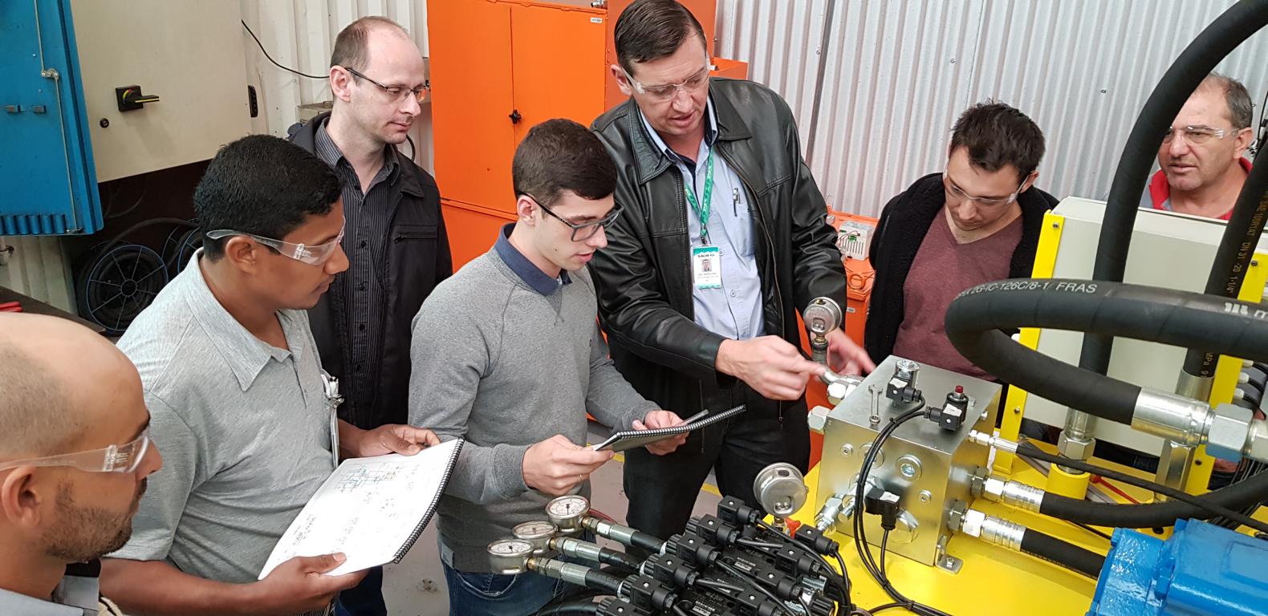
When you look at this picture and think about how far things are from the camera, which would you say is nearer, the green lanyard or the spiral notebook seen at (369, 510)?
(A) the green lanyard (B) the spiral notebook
(B) the spiral notebook

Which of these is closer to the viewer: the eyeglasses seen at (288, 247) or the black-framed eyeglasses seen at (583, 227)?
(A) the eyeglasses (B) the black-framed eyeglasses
(A) the eyeglasses

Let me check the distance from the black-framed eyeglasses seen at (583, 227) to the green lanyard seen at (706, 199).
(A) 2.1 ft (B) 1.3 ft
(B) 1.3 ft

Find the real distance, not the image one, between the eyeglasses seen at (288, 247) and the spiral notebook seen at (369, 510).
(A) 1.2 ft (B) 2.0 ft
(A) 1.2 ft

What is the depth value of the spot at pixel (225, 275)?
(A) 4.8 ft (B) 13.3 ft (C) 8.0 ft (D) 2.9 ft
(A) 4.8 ft

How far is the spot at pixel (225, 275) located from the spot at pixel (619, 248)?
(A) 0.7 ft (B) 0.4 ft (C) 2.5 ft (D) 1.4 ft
(C) 2.5 ft

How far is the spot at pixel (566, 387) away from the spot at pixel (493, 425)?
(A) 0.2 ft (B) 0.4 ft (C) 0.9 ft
(B) 0.4 ft

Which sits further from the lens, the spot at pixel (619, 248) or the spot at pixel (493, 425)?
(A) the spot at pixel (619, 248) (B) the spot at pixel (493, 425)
(A) the spot at pixel (619, 248)

